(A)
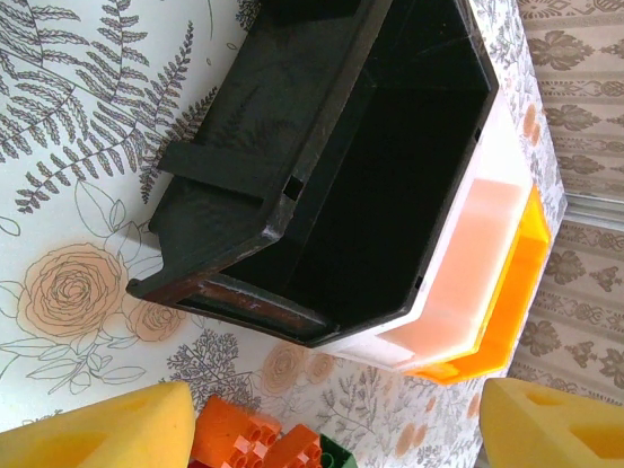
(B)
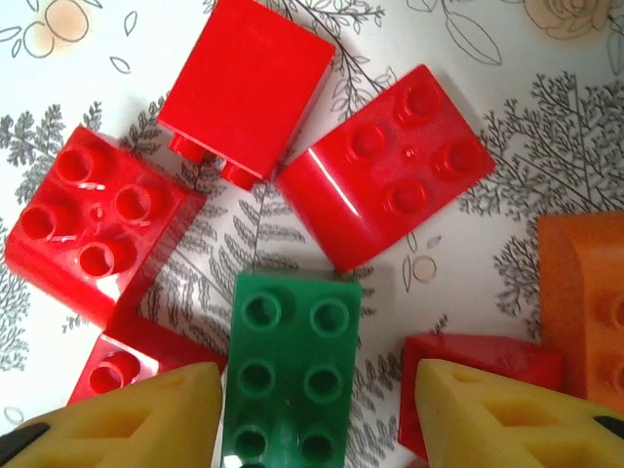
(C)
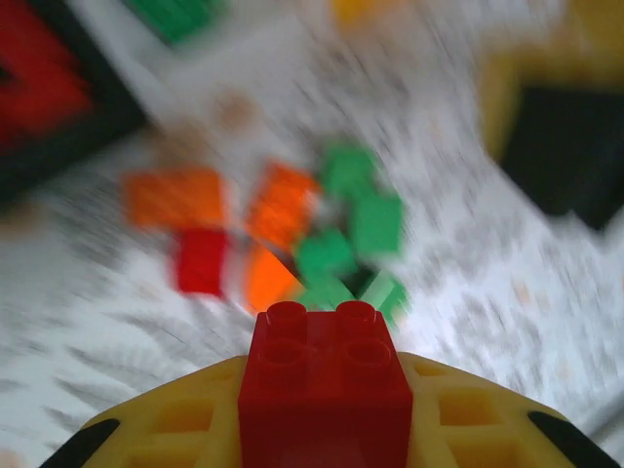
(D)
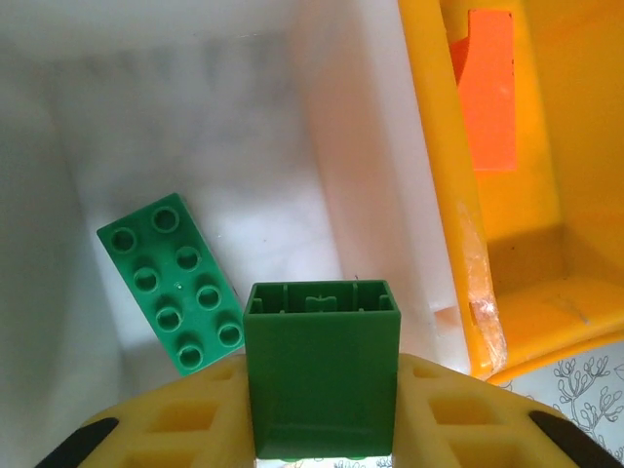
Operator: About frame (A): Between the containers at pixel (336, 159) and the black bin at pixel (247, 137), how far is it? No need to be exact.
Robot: 0.11 m.
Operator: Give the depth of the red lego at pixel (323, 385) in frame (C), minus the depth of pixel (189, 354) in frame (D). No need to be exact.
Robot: -0.08 m.
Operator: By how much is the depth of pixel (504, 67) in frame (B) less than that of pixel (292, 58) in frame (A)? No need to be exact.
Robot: 0.07 m.
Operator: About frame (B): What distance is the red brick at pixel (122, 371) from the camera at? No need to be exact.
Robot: 0.10 m.
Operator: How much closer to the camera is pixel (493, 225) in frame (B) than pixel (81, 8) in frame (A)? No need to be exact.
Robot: 0.05 m.
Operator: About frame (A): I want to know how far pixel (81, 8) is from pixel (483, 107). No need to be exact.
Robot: 0.19 m.
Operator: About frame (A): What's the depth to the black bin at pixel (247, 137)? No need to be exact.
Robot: 0.17 m.
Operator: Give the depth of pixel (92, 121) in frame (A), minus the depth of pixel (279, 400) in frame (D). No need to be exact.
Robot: 0.09 m.
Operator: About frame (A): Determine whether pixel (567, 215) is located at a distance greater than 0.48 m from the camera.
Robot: Yes.
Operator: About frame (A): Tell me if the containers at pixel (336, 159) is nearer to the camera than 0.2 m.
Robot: No.
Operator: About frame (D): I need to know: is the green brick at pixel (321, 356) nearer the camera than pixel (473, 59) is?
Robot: Yes.
